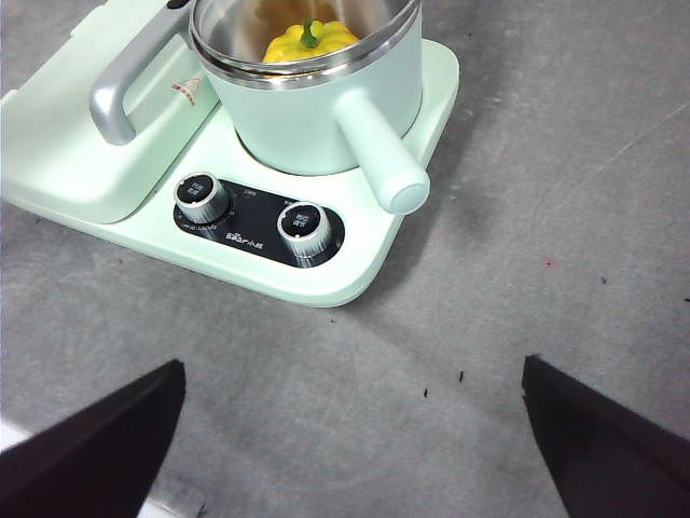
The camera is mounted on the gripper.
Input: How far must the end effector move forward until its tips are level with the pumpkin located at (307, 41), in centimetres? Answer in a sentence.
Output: The approach depth from the fingertips to the pumpkin located at (307, 41) is about 28.6 centimetres.
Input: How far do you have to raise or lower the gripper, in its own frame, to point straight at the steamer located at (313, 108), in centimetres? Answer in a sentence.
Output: The TCP, moving up or down in the end effector's frame to center on the steamer located at (313, 108), needs to go 4.9 centimetres up.
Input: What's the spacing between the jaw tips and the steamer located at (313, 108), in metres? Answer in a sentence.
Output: The steamer located at (313, 108) is located 0.220 metres from the end effector's fingertips.
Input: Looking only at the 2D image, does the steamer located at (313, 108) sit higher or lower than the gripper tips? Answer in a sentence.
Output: In the 2D image, the steamer located at (313, 108) appears higher than the gripper tips.
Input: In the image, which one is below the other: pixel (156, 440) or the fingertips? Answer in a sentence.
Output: In the image, pixel (156, 440) is below the fingertips.
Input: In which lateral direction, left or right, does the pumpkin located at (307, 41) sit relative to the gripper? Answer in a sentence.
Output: The side of the gripper that the pumpkin located at (307, 41) is on is the left.
